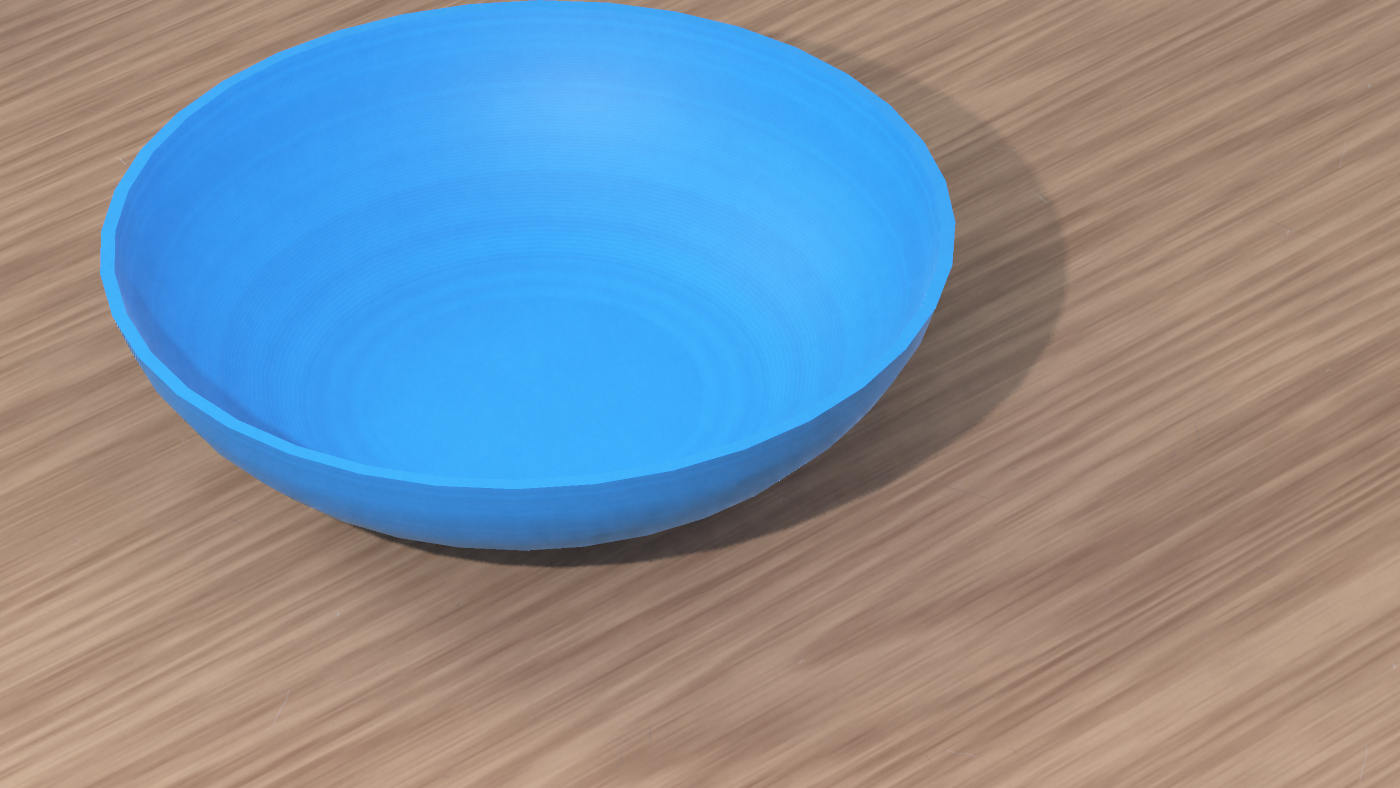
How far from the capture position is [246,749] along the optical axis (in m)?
0.929

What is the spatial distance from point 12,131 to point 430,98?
0.370 feet

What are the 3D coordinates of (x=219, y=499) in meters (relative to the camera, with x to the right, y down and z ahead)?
(-0.102, 0.022, 0.994)

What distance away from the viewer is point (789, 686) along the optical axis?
942 millimetres

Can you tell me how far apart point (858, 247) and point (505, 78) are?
9.7cm

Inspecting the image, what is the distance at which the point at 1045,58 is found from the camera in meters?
1.129

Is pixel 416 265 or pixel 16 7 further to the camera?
pixel 16 7

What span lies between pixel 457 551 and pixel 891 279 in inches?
4.42

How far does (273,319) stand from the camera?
1.026 metres

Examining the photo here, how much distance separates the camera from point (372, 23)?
3.459 ft

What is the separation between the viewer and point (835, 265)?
102.6cm

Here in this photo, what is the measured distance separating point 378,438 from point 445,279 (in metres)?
0.059

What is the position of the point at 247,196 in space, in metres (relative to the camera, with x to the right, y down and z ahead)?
(-0.100, -0.044, 1.036)

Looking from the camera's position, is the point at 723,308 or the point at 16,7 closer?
the point at 723,308

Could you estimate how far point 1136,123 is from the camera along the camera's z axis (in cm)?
110.5

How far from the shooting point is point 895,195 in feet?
3.336

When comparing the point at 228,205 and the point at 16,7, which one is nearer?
the point at 228,205

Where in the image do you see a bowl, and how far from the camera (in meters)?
(528, 268), 1.052 meters
